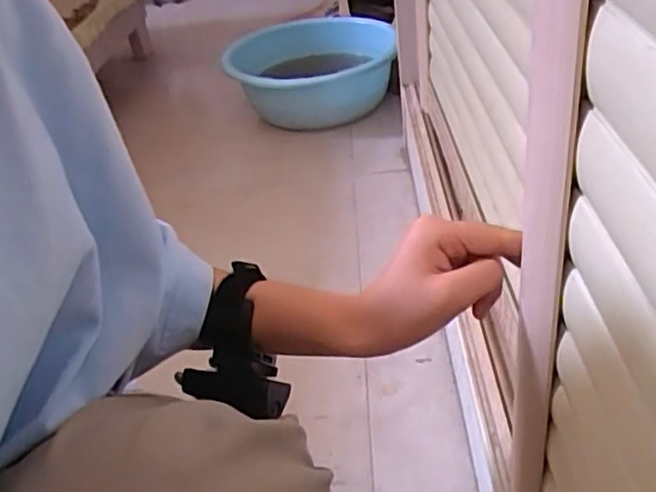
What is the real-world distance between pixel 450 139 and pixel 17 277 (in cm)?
73.3

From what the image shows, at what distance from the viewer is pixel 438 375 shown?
0.753m

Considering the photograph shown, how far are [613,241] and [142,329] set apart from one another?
0.220 meters

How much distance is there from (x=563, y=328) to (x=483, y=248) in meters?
0.064

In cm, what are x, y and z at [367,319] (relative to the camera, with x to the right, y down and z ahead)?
(2.4, 4.3, 37.9)

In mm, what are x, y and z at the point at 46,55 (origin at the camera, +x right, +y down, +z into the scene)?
(-106, -72, 248)

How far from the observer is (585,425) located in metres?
0.326

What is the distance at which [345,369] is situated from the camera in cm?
77.6

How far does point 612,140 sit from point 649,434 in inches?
4.44

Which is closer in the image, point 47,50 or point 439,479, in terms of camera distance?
point 47,50

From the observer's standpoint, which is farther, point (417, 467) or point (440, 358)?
point (440, 358)

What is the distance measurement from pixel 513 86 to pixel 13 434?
0.407 metres

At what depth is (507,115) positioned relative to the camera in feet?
1.716

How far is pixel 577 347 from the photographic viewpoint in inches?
12.44

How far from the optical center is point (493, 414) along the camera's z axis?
1.828ft

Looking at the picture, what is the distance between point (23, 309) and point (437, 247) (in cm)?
21.5

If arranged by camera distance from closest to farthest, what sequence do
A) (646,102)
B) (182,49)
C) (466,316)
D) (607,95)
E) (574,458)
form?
(646,102) → (607,95) → (574,458) → (466,316) → (182,49)

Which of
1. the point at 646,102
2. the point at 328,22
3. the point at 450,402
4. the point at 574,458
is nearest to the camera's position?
the point at 646,102

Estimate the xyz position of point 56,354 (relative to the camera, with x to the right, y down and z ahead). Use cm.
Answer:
(-11.7, 4.7, 28.7)

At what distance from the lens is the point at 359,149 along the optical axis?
124.3 cm

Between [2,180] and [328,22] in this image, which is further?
[328,22]

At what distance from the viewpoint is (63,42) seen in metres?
0.247

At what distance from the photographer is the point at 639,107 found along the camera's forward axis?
0.681 ft
